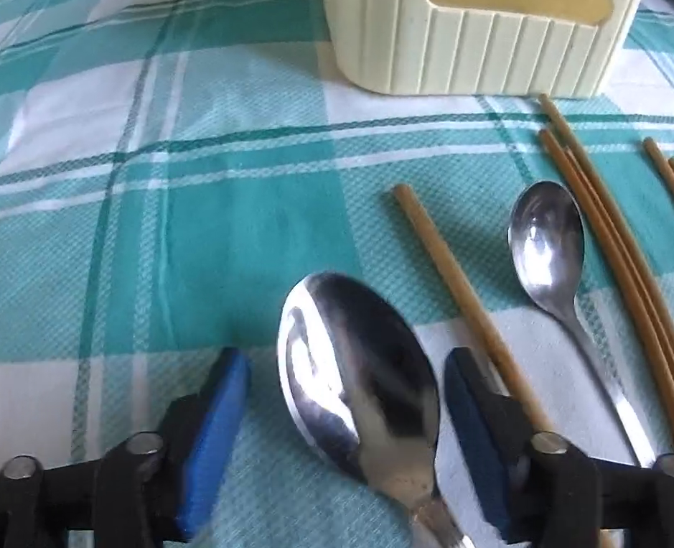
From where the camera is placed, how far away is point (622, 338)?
0.132m

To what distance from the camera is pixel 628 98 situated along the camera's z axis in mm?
209

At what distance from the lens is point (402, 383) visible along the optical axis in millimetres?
110

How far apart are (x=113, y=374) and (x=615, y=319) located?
0.558 ft

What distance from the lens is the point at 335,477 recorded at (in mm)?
111

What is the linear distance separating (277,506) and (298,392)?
3.4 cm

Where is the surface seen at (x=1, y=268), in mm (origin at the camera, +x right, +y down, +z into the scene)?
(-137, 0, 144)

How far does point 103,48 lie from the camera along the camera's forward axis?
0.229 m

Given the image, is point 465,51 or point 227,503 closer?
point 227,503

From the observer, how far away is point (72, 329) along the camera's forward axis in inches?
5.20

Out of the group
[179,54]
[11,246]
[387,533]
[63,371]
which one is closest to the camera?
[387,533]

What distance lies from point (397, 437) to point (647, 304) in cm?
10.8

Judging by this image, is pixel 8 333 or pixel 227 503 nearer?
pixel 227 503

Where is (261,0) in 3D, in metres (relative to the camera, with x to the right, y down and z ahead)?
(-0.052, -0.183, 0.256)

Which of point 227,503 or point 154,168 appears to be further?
point 154,168

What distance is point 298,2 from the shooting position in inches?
9.95

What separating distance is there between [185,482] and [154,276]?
89 millimetres

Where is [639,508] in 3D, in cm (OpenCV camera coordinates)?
(5.8, 4.6, 6.2)

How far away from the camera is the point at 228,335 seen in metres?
0.133

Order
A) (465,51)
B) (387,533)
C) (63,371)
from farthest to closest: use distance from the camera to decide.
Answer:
(465,51) > (63,371) > (387,533)

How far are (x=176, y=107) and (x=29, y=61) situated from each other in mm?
162

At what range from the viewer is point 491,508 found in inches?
3.00

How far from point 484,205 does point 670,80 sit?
223 millimetres
